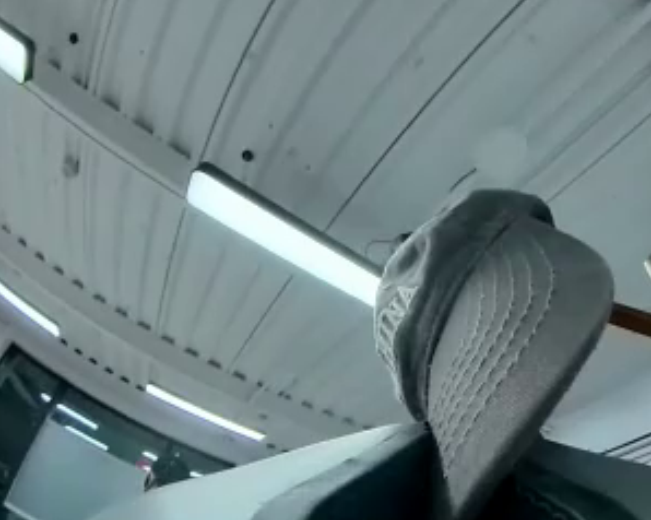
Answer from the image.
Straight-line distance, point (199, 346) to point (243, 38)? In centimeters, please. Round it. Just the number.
245
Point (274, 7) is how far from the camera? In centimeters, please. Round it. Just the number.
116
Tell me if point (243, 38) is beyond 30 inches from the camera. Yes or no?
Yes.
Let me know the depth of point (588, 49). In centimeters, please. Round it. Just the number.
86
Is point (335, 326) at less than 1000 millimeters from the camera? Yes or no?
No.
